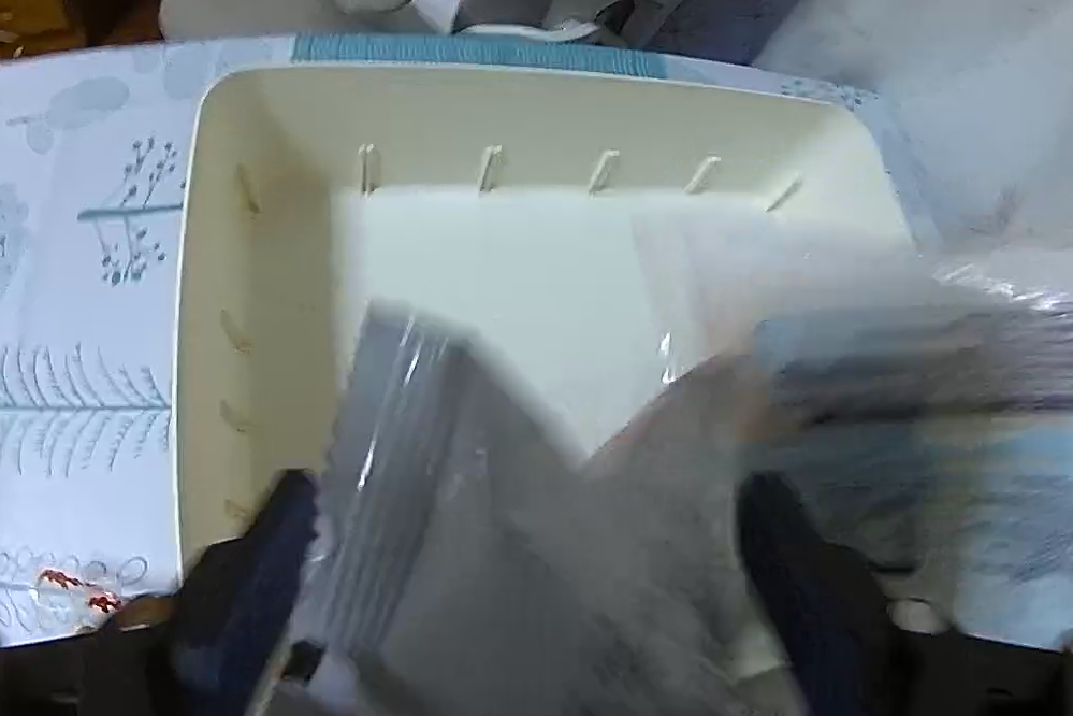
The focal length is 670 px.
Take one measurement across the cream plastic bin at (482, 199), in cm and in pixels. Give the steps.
Physical size ≈ 16.3 cm
Edges: (452, 65), (551, 419)
Size in the image = √((551 - 452)² + (419 - 65)²) = 368 px
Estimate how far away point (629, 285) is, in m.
0.340
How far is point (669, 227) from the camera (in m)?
0.359
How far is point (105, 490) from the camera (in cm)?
24.4
